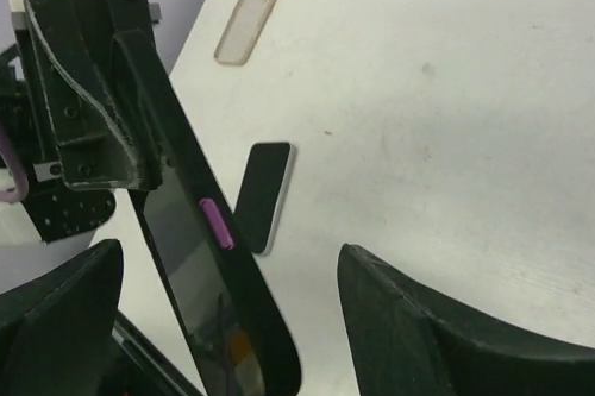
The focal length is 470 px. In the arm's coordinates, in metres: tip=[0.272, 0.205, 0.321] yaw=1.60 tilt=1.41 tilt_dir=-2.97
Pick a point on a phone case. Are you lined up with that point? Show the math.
Phone case: at (213, 290)
Spot straight below the gripper: (229, 249)
Error right in the picture ≈ 0.001 m
Error up in the picture ≈ -0.015 m
Picture right, in the arm's axes = (cos(yaw), sin(yaw)) = (cos(1.60), sin(1.60)) = (-0.029, 1.000)
Picture up, in the arm's axes = (-sin(yaw), cos(yaw)) = (-1.000, -0.029)
Move = error right × picture right + error up × picture up = 0.001 × (-0.029, 1.000) + (-0.015) × (-1.000, -0.029) = (0.015, 0.001) m
Goal = tip + move = (0.272, 0.205) + (0.015, 0.001) = (0.287, 0.206) m
Length of the move = √(0.015² + 0.001²) = 0.015 m
Lined up (within 0.02 m)? 0.015 < 0.02, so yes
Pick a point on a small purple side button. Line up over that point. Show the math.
Small purple side button: at (217, 224)
Spot straight below the gripper: (229, 249)
Error right in the picture ≈ 0.009 m (measured parallel to the ground, though from here the point appears left of the landing spot)
Error up in the picture ≈ 0.001 m
Picture right, in the arm's axes = (cos(yaw), sin(yaw)) = (cos(1.60), sin(1.60)) = (-0.029, 1.000)
Picture up, in the arm's axes = (-sin(yaw), cos(yaw)) = (-1.000, -0.029)
Move = error right × picture right + error up × picture up = 0.009 × (-0.029, 1.000) + 0.001 × (-1.000, -0.029) = (-0.001, 0.009) m
Goal = tip + move = (0.272, 0.205) + (-0.001, 0.009) = (0.271, 0.214) m
Length of the move = √((-0.001)² + 0.009²) = 0.009 m
Lined up already (within 0.02 m)? 0.009 < 0.02, so yes
